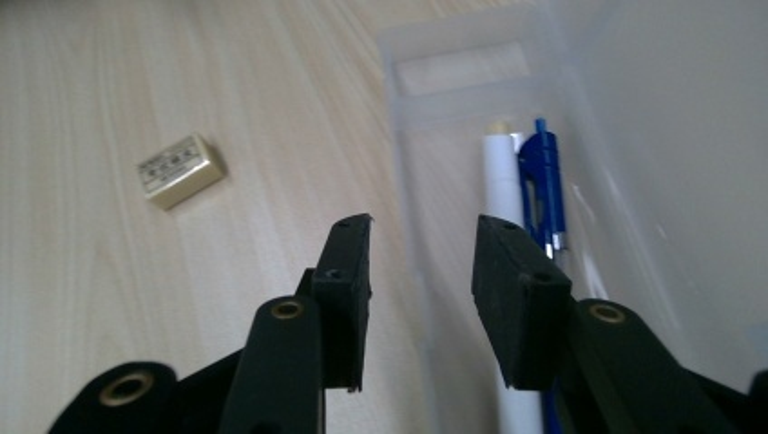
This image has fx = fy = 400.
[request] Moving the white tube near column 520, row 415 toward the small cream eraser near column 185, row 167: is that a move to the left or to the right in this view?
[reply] left
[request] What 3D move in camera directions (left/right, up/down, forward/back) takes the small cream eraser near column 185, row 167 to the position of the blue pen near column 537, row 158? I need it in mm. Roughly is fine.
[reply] right 148 / up 1 / back 19
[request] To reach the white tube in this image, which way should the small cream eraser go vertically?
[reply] down
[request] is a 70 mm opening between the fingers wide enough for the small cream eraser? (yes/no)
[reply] yes
